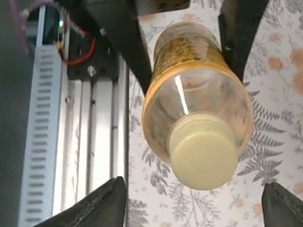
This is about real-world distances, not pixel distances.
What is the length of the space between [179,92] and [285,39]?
41.4cm

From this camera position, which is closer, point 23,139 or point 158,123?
point 158,123

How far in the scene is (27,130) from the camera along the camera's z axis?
0.526m

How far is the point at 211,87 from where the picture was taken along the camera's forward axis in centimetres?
19.2

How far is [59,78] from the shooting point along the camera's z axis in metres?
0.554

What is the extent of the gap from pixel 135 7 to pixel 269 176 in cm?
30.2

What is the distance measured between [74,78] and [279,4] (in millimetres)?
327

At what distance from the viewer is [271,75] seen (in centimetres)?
52.8

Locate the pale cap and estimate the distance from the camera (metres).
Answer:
(202, 153), 0.161 metres

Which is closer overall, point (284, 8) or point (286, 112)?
point (286, 112)

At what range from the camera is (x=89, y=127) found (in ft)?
1.712

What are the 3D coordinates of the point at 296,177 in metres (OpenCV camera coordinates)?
(0.187, 0.082, 0.466)

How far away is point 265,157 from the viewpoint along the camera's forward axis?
18.90 inches

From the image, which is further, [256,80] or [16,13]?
[16,13]

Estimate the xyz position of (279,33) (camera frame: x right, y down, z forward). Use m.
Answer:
(0.191, -0.120, 0.556)

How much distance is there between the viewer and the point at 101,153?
1.651ft

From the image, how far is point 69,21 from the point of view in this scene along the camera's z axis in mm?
586

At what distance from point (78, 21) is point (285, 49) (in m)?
0.295
